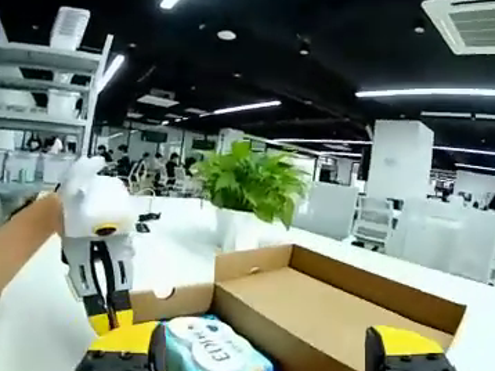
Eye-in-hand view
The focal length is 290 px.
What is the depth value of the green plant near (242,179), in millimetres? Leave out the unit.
840
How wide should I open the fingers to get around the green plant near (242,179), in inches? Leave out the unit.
6.9
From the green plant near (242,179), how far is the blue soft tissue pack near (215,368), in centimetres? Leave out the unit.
63.8
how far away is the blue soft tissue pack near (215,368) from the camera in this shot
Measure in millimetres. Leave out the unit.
239
